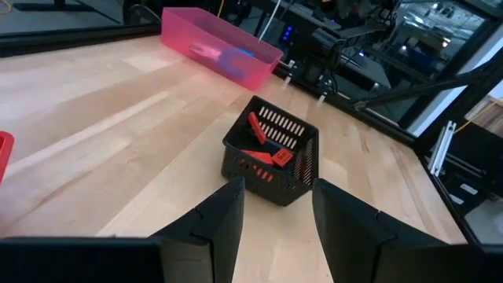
Is the black basket located at [280, 184] left or right of the robot hand? Right
Along the gripper's pointing direction, how far is the fingertip plane from the black basket located at [280, 184]? A rough figure will do. 6 inches
